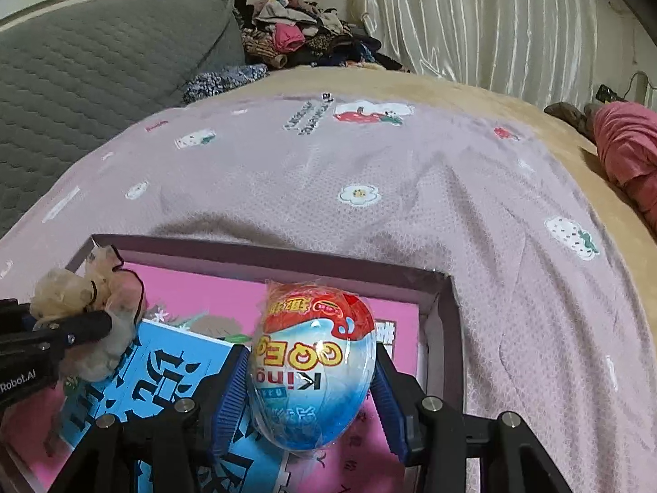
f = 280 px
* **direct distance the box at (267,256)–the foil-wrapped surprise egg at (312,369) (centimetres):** 10.2
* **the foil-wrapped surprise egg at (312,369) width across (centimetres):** 4.6
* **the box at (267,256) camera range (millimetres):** 178
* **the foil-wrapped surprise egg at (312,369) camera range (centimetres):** 9.0
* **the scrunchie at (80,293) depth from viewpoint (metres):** 0.135
